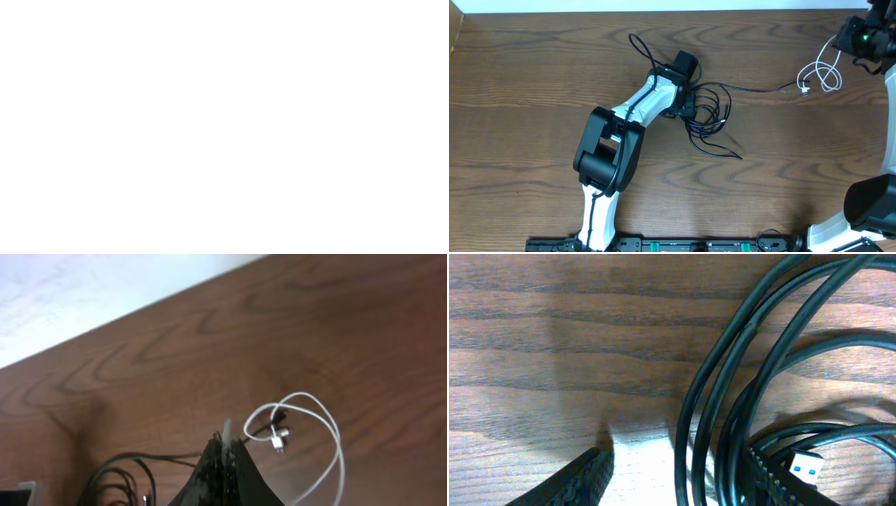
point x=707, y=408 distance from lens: 8.6cm.
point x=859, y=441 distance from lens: 10.2cm.
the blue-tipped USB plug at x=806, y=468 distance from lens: 9.4cm.
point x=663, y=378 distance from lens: 8.8cm.
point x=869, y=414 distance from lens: 9.8cm.
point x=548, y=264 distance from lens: 7.4cm.
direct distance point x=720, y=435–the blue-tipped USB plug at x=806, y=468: 3.9cm.
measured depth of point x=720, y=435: 9.2cm.
